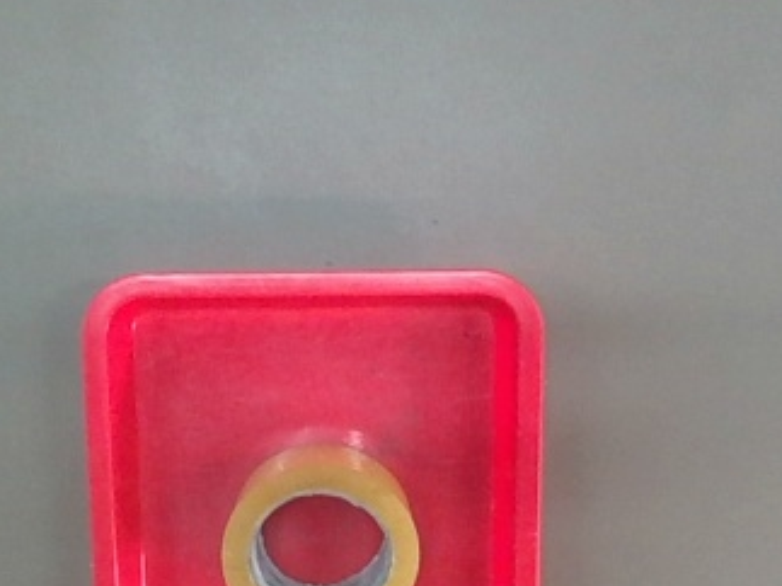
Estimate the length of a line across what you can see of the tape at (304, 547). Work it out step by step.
Real size ≈ 11.1 cm
Edge pixels: (223, 547), (417, 547)
Size in pixels = 417 − 223 = 194 px
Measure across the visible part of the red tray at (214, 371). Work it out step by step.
Real size ≈ 26.2 cm
Edge pixels: (95, 543), (535, 538)
Size in pixels = √((535 − 95)² + (543 − 538)²) = 440 px
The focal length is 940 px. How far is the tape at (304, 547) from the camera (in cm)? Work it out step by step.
Distance = focal length × real size / size in pixels = 940 × 11.1 / 194 = 53.8 cm
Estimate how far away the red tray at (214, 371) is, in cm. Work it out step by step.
Distance = focal length × real size / size in pixels = 940 × 26.2 / 440 = 56.0 cm
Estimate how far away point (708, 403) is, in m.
0.573
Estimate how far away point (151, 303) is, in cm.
55.2
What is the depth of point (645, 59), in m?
0.548
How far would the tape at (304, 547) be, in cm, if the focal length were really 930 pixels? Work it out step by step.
Distance = focal length × real size / size in pixels = 930 × 11.1 / 194 = 53.2 cm
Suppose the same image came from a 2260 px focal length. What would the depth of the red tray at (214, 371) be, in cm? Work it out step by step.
Distance = focal length × real size / size in pixels = 2260 × 26.2 / 440 = 134.6 cm
